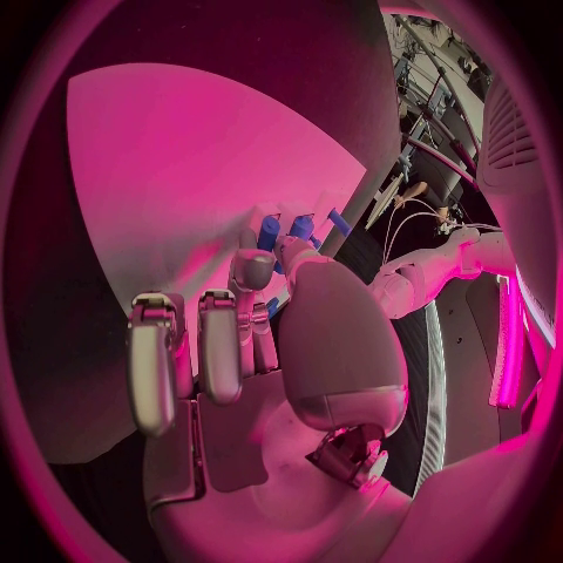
What is the Euclidean distance between the surface at (284, 137) and the surface at (257, 155)? Answer in cm.
2.3 cm
distance the surface at (276, 215) and the surface at (202, 143)
1. 13.5 cm 2. 7.6 cm
2. 7.6 cm
Okay, the surface at (302, 205) versus the surface at (271, 299): which one's closer to the camera?
1. the surface at (271, 299) 2. the surface at (302, 205)
2. the surface at (302, 205)
The surface at (284, 137) and the surface at (276, 215): which one is nearer to the camera?
1. the surface at (276, 215) 2. the surface at (284, 137)
2. the surface at (284, 137)
Please determine whether the surface at (202, 143) is closer to the camera than the surface at (257, 155).
1. Yes 2. No
1. Yes
